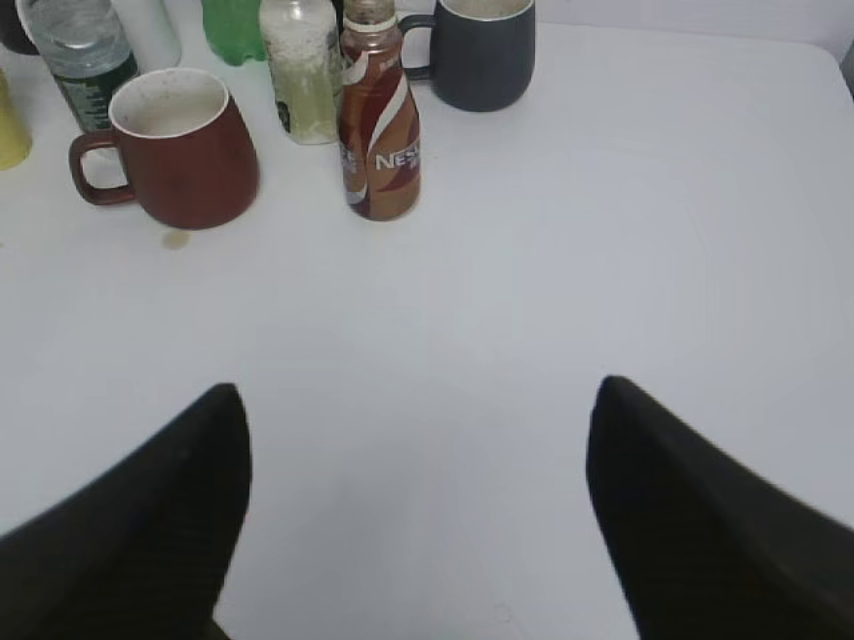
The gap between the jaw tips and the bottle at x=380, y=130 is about 32 centimetres.
